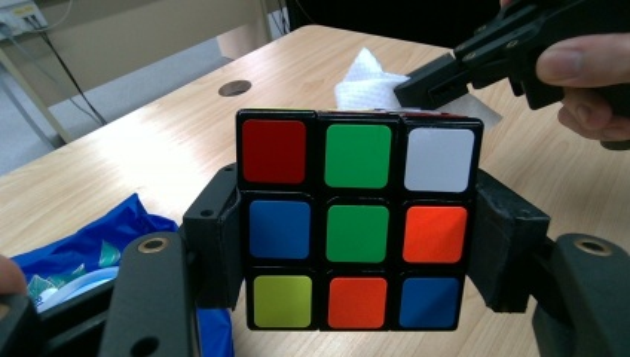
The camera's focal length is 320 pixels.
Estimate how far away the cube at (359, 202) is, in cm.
8.7
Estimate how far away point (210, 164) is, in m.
0.345
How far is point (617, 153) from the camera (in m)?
0.283
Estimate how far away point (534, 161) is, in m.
0.289
